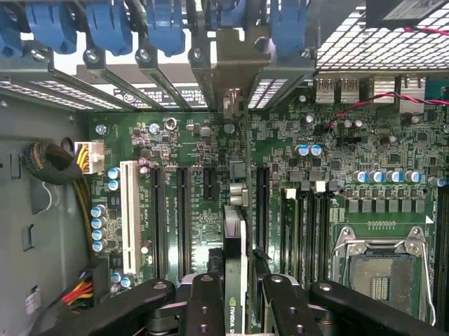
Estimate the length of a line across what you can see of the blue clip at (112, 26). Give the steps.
Real span ≈ 1.3 cm
Edge pixels: (90, 32), (128, 22)
Span in pixels = √((128 − 90)² + (32 − 22)²) = 39 px
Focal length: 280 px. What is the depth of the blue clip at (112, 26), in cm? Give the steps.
Depth = focal length × real span ÷ span in pixels = 280 × 1.3 ÷ 39 = 9.3 cm
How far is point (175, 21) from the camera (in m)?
0.09
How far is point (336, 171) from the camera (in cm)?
21.6
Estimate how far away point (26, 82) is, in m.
0.12
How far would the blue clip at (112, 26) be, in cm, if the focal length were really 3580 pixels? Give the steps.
Depth = focal length × real span ÷ span in pixels = 3580 × 1.3 ÷ 39 = 119.3 cm
